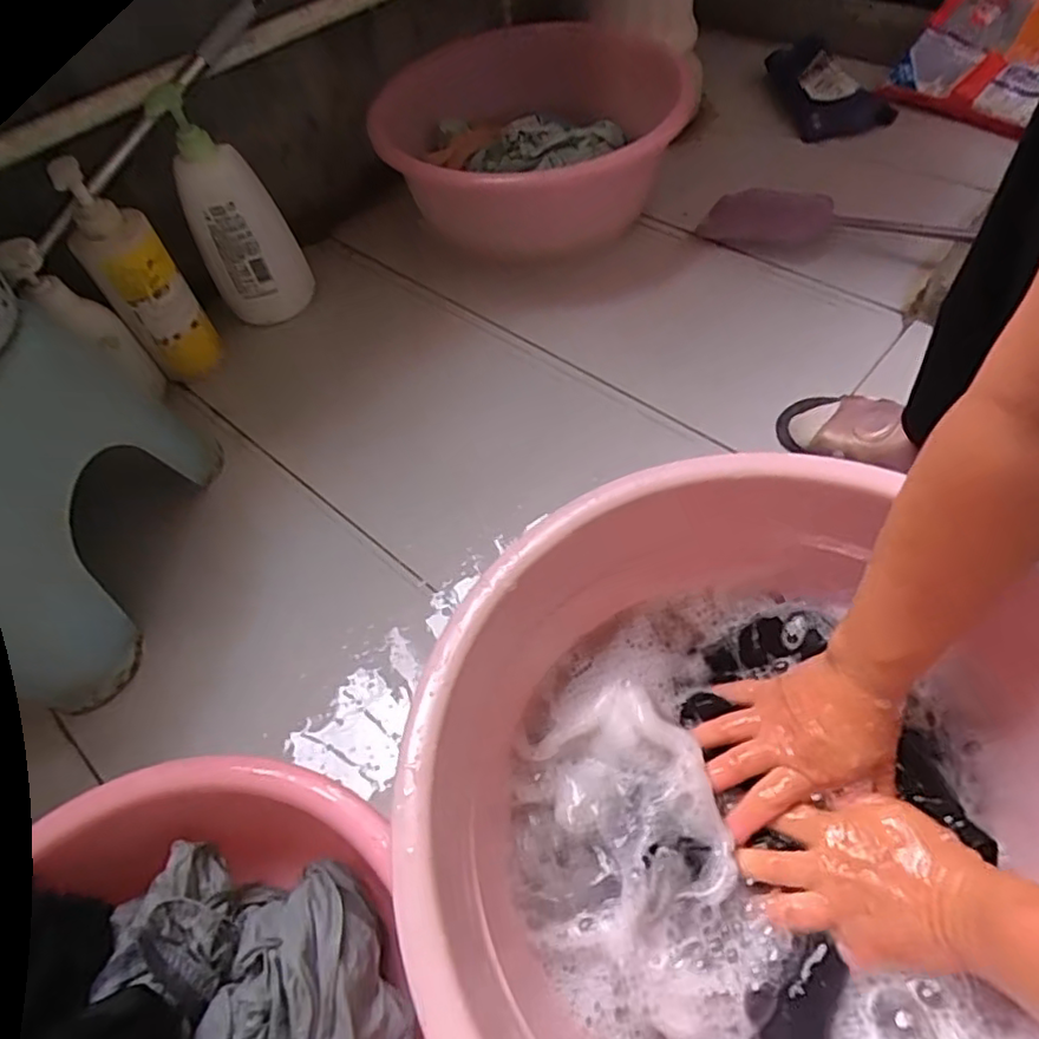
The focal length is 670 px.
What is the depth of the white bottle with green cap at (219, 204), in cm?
78.3
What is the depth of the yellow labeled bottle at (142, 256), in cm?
72.6
